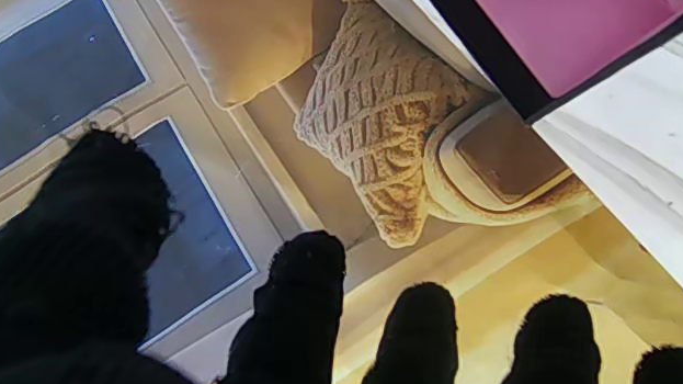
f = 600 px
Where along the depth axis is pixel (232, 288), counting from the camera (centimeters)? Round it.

Approximately 57 cm

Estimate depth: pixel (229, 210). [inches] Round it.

Approximately 24 in

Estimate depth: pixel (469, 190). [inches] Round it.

Approximately 22 in

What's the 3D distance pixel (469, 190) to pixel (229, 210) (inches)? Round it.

Approximately 9 in

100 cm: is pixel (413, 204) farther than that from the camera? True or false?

False

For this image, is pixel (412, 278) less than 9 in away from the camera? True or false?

False

